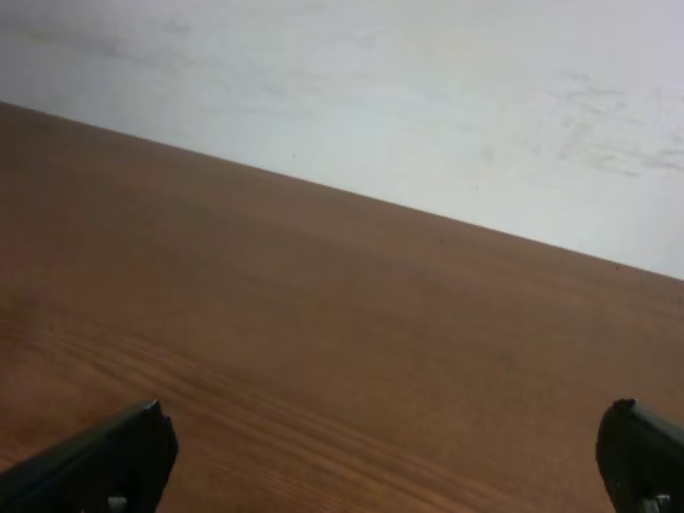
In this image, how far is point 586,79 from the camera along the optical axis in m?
0.49

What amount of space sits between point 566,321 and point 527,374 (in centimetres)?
10.4

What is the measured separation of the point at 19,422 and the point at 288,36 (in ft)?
1.68

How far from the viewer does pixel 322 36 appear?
589mm

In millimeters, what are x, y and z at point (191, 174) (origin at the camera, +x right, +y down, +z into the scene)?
(-205, -113, 658)

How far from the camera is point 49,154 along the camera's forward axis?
26.24 inches

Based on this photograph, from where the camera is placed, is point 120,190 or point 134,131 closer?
point 120,190

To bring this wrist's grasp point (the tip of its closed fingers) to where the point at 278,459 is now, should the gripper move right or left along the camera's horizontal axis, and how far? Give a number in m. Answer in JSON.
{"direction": "left", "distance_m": 0.046}

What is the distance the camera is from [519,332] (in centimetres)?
41.5

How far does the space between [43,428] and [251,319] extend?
0.511ft

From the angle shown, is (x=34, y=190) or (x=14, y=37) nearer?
(x=34, y=190)

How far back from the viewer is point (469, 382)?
354 mm

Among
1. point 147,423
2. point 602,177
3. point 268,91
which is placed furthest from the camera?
point 268,91

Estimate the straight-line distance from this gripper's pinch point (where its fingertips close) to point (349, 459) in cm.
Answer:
21.4

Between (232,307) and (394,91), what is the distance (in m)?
0.35

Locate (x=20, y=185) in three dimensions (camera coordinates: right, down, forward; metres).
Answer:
(-0.376, -0.083, 0.575)

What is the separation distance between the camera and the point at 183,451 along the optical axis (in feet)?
0.94

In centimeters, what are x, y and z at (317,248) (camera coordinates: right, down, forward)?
(-2.6, -0.9, 51.4)

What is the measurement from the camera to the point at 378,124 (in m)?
0.61

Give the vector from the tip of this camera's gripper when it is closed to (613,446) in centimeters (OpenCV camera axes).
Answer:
(4.4, 0.3, -1.0)

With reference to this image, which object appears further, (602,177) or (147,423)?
(602,177)

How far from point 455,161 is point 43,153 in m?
0.56

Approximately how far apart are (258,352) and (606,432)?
30.2 cm

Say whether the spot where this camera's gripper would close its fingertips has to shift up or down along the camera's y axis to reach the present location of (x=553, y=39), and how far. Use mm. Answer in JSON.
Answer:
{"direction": "up", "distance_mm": 276}

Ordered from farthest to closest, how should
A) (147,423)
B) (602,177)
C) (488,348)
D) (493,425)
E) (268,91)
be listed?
(268,91)
(602,177)
(488,348)
(493,425)
(147,423)

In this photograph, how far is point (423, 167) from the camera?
2.008 feet

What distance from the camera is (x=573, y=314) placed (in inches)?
17.82
